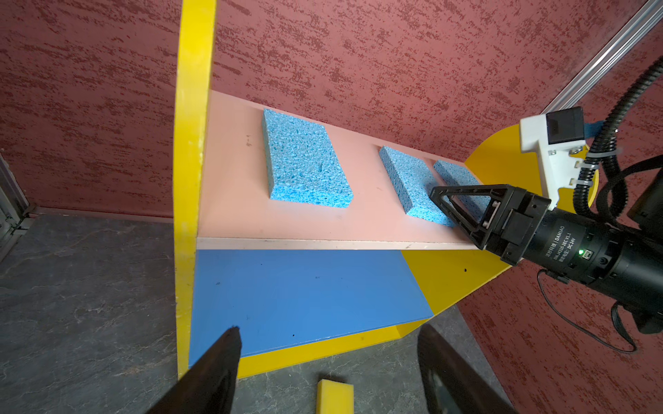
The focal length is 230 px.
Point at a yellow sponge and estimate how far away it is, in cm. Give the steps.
Position in the image: (335, 393)
Endpoints: (317, 396), (353, 396)
Size in pixels = 353 - 317 = 36 px
Actual size ~ 7.4 cm
Depth = focal length * actual size / size in pixels = 230 * 7.4 / 36 = 47.3 cm
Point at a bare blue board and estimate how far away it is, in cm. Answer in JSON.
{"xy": [295, 298], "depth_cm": 43.2}
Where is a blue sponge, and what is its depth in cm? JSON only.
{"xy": [305, 173], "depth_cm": 21.2}
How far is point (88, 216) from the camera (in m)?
0.520
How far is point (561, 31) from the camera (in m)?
0.508
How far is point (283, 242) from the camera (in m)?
0.176
